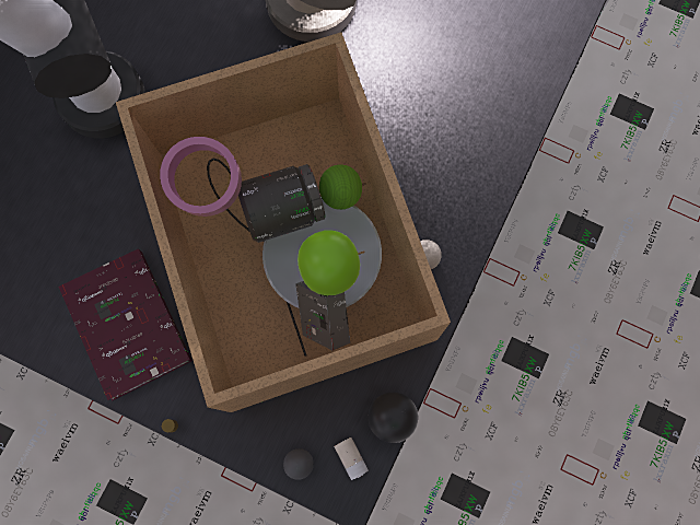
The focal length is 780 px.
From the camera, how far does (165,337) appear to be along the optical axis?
108.0cm

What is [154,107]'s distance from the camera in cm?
101.6

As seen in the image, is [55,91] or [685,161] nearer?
[55,91]

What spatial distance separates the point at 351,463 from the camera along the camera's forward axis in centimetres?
103.3

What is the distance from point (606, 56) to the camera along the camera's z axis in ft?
6.633

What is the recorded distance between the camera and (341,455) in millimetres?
1039

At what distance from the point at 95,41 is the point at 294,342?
0.468 m

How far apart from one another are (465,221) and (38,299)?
2.012 ft

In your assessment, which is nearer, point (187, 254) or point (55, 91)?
point (55, 91)

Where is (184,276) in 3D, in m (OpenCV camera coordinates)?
(-0.207, 0.017, 0.987)

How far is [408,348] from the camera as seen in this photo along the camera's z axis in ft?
3.488

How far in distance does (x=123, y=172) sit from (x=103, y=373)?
11.56 inches

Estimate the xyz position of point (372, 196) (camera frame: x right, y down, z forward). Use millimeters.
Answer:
(33, -96, 1138)

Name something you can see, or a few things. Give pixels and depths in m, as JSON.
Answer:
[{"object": "ball", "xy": [298, 464], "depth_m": 1.020}, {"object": "book", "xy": [125, 325], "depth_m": 1.085}, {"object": "jar", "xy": [281, 202], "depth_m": 1.009}]

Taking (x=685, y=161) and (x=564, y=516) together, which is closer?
(x=564, y=516)

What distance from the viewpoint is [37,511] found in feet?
5.878

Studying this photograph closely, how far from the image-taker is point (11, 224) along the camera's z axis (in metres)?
1.139

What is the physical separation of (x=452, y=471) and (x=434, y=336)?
86.9cm
